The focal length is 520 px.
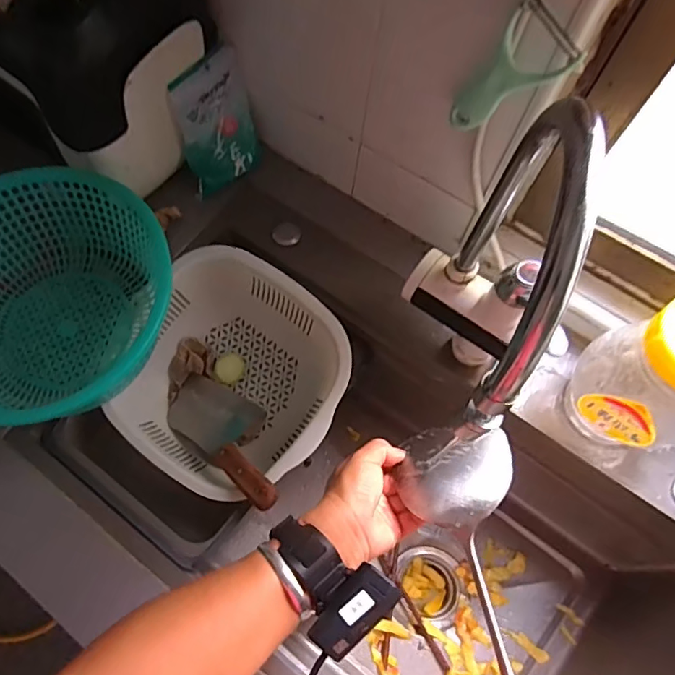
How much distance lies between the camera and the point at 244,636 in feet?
1.09

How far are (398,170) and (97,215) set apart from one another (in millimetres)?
368

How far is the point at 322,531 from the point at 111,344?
13.30 inches

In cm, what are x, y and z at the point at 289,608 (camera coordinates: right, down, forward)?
(-3.6, 20.1, 35.7)

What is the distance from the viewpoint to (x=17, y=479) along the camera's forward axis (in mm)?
496

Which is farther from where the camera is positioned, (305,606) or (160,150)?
(160,150)

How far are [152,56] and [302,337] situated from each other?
1.125 feet

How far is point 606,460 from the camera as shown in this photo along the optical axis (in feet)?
1.93

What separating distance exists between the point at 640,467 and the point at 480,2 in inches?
20.30

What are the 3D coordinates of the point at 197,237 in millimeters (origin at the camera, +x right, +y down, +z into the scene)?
(-183, -124, 667)

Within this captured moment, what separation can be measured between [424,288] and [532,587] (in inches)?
17.61

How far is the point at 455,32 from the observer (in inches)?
25.10

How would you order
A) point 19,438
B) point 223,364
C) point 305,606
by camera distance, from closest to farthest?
point 305,606
point 19,438
point 223,364

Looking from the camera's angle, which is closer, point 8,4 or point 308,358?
point 8,4

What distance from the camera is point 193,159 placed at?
657 millimetres

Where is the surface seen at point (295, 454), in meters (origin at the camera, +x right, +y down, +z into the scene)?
(-0.050, 0.134, 0.570)

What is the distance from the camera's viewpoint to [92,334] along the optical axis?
0.57 meters

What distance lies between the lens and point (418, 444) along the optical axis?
1.619 feet

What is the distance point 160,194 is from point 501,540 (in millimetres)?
657

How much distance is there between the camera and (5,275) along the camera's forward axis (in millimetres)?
589

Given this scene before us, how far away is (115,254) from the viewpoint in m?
0.61

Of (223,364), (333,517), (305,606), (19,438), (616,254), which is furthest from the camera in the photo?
(223,364)

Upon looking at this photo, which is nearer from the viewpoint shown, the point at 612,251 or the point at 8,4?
the point at 8,4
